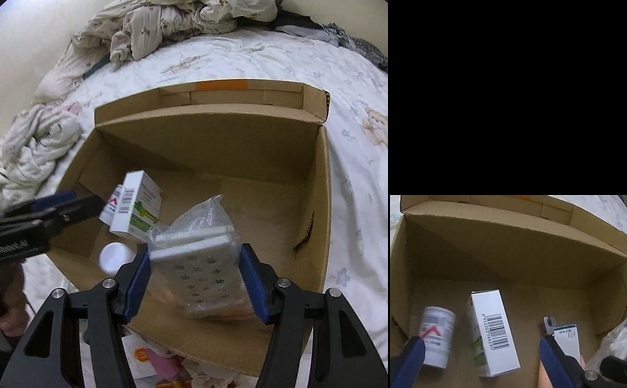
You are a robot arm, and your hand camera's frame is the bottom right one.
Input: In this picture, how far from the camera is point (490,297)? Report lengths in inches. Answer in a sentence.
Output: From the viewpoint of this photo, point (490,297) is 6.8 inches away.
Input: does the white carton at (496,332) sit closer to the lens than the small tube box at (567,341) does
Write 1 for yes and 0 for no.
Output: 1
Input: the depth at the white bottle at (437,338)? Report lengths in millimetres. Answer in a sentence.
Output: The range from the camera to the white bottle at (437,338) is 159 millimetres.
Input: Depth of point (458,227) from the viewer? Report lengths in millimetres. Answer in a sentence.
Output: Point (458,227) appears at a camera distance of 151 millimetres.
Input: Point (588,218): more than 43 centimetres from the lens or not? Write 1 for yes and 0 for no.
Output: 0
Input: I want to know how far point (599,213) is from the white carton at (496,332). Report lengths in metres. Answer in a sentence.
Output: The estimated distance from the white carton at (496,332) to point (599,213) is 0.499 metres.
